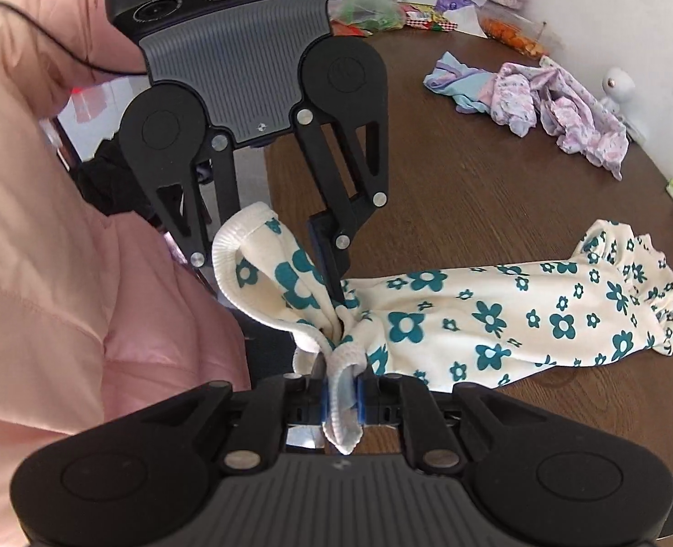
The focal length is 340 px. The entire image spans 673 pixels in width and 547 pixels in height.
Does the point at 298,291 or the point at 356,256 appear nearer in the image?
the point at 298,291

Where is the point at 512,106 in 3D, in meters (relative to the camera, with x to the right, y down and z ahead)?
(0.236, -0.228, 0.375)

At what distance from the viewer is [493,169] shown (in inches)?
14.40

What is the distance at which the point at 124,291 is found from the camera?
0.839 feet

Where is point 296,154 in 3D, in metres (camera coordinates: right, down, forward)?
(-0.045, -0.132, 0.360)

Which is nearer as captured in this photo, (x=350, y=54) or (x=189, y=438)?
(x=189, y=438)

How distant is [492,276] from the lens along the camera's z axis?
0.253 metres

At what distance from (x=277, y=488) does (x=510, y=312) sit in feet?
0.804

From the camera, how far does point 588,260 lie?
0.266 metres

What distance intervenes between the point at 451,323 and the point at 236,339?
0.245 m

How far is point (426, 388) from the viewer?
87 mm

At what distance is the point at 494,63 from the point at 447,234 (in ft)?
1.781

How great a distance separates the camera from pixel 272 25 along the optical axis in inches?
4.57

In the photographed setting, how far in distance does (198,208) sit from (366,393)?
0.103m

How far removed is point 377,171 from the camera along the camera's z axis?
156mm

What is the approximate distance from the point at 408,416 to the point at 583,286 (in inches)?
10.82

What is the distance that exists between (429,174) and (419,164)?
0.061 ft

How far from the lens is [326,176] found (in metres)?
0.152

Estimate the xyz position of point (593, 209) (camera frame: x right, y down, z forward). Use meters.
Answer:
(0.341, -0.087, 0.350)

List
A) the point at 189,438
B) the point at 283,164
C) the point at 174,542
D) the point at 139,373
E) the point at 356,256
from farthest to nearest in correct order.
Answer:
the point at 283,164 → the point at 356,256 → the point at 139,373 → the point at 189,438 → the point at 174,542

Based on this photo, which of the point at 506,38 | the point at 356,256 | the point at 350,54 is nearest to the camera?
the point at 350,54

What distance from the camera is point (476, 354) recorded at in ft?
0.731

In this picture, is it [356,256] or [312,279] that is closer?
[312,279]
